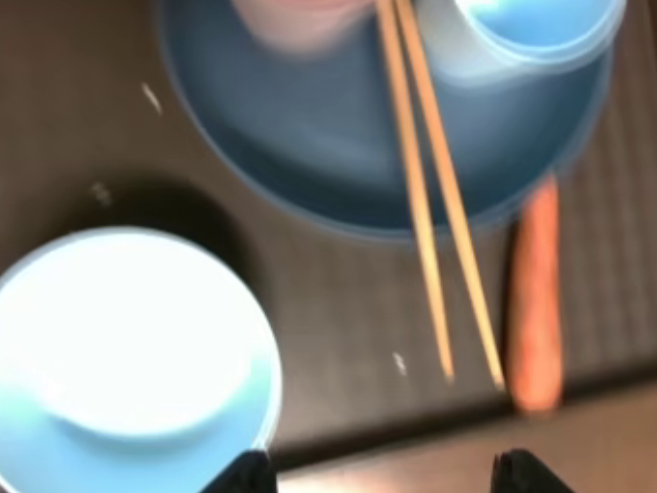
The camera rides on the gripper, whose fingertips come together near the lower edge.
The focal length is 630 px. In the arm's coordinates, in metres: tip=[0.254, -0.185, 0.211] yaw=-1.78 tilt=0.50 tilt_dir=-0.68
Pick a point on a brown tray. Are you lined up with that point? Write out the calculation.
Brown tray: at (12, 144)
Where the gripper would land: (271, 327)
Error right in the picture ≈ -0.115 m
Error up in the picture ≈ 0.082 m
Picture right, in the arm's axes = (cos(yaw), sin(yaw)) = (cos(-1.78), sin(-1.78)) = (-0.208, -0.978)
Picture up, in the arm's axes = (-sin(yaw), cos(yaw)) = (0.978, -0.208)
Move = error right * picture right + error up * picture up = -0.115 * (-0.208, -0.978) + 0.082 * (0.978, -0.208) = (0.104, 0.095) m
New position = tip + move = (0.254, -0.185) + (0.104, 0.095) = (0.358, -0.090) m
Length of the move = sqrt(0.104^2 + 0.095^2) = 0.141 m
Lined up (within 0.02 m)? 0.141 >= 0.02, so no
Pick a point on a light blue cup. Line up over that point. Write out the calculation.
Light blue cup: at (118, 362)
Where the gripper would land: (271, 327)
Error right in the picture ≈ -0.068 m
Error up in the picture ≈ -0.016 m
Picture right, in the arm's axes = (cos(yaw), sin(yaw)) = (cos(-1.78), sin(-1.78)) = (-0.208, -0.978)
Picture up, in the arm's axes = (-sin(yaw), cos(yaw)) = (0.978, -0.208)
Move = error right * picture right + error up * picture up = -0.068 * (-0.208, -0.978) + (-0.016) * (0.978, -0.208) = (-0.002, 0.070) m
New position = tip + move = (0.254, -0.185) + (-0.002, 0.070) = (0.252, -0.115) m
Length of the move = sqrt((-0.002)^2 + 0.070^2) = 0.070 m
Lined up before moving (within 0.02 m)? 0.070 >= 0.02, so no
